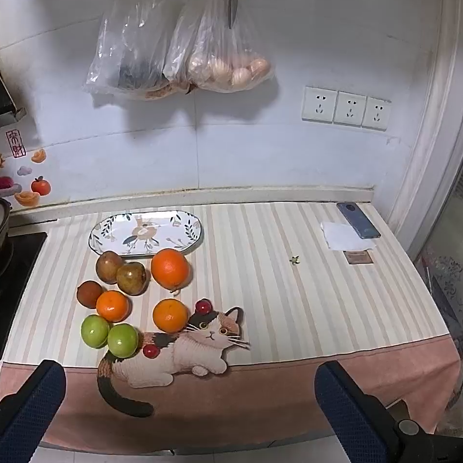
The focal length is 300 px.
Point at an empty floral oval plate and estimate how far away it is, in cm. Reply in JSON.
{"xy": [186, 231], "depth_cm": 73.6}
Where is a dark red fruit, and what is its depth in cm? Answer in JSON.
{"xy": [89, 293], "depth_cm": 58.3}
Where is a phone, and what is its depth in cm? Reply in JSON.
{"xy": [358, 227], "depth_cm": 72.6}
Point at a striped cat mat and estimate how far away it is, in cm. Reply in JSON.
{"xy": [314, 286], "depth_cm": 61.1}
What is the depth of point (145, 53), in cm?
43.1
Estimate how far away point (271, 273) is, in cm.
64.3
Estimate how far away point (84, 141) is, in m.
0.665
